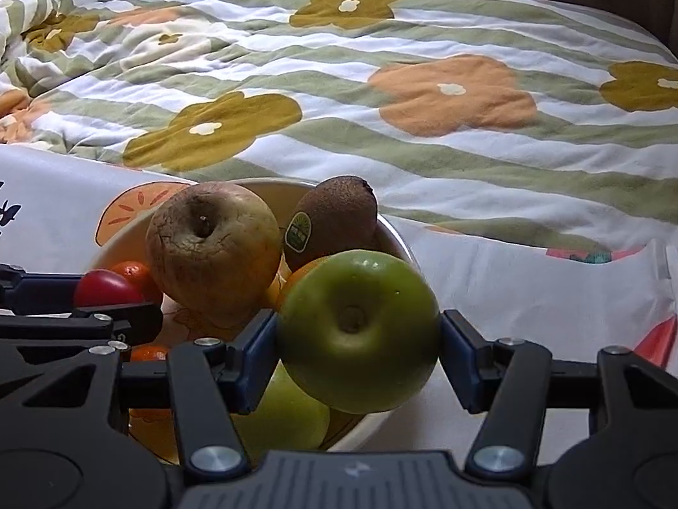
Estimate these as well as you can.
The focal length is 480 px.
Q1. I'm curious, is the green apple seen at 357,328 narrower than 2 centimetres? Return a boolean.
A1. false

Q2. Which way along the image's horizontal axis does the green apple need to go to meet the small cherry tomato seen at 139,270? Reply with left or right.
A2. left

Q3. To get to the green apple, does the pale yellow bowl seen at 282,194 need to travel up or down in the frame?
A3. down

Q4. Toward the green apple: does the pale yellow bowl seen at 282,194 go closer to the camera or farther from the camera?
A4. closer

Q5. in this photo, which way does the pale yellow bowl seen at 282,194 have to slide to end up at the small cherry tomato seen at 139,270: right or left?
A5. left

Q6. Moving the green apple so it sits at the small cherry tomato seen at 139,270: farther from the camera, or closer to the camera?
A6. farther

